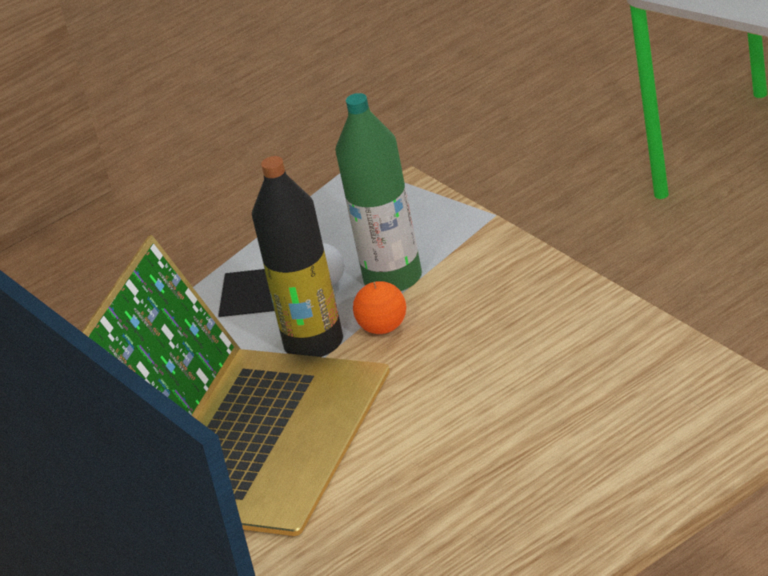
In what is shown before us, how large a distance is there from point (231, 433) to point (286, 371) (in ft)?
0.47

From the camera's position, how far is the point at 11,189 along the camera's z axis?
5.17m

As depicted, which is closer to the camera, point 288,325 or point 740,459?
point 740,459

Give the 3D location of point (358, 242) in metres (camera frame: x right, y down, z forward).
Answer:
(-0.036, -0.067, 3.747)

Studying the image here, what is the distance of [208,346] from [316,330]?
0.15 meters

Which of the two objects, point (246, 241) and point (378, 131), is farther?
point (246, 241)

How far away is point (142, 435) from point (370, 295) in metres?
0.88

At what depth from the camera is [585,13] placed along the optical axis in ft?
18.34

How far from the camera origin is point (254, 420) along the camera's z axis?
11.725 feet

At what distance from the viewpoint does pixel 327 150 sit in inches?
209.60

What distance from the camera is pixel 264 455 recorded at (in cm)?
350.9

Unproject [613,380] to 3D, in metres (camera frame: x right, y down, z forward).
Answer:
(0.313, 0.126, 3.534)

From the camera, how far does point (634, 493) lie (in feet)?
10.97

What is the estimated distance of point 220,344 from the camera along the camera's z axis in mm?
3683

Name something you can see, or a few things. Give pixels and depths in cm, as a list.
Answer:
- bottle (377, 198): 368.2 cm

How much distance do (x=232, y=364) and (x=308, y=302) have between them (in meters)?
0.15

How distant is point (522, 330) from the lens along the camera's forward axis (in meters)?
3.66

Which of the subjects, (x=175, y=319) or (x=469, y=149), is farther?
(x=469, y=149)
